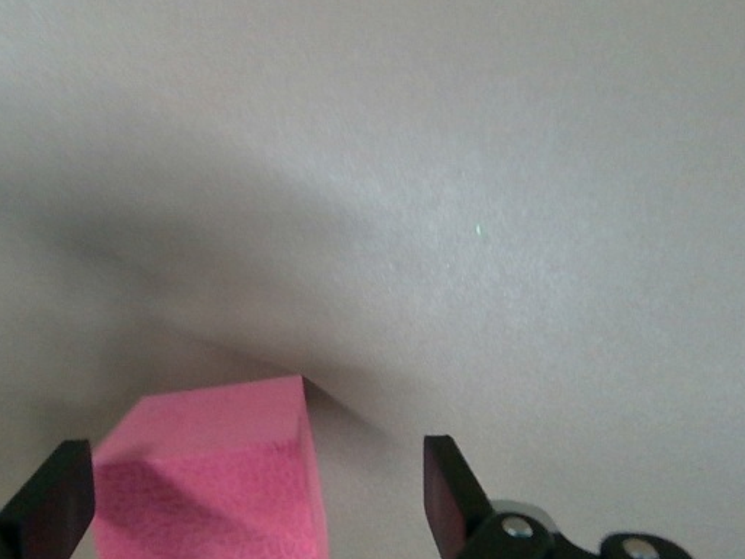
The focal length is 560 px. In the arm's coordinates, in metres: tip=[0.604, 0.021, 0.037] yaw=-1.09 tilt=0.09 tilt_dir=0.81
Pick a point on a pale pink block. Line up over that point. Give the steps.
Pale pink block: at (208, 474)
Spot straight below the gripper: (259, 444)
Gap right in the image ≈ -0.013 m
Gap up in the image ≈ 0.000 m
Image right, in the arm's axes = (cos(yaw), sin(yaw)) = (cos(-1.09), sin(-1.09)) = (0.462, -0.887)
Image up, in the arm's axes = (-sin(yaw), cos(yaw)) = (0.887, 0.462)
Move = gap right × image right + gap up × image up = -0.013 × (0.462, -0.887) + 0.000 × (0.887, 0.462) = (-0.006, 0.012) m
New position = tip + move = (0.604, 0.021) + (-0.006, 0.012) = (0.598, 0.033) m
Length of the move = √((-0.006)² + 0.012²) = 0.013 m
Lined up before the move (within 0.02 m)? 0.013 < 0.02, so yes
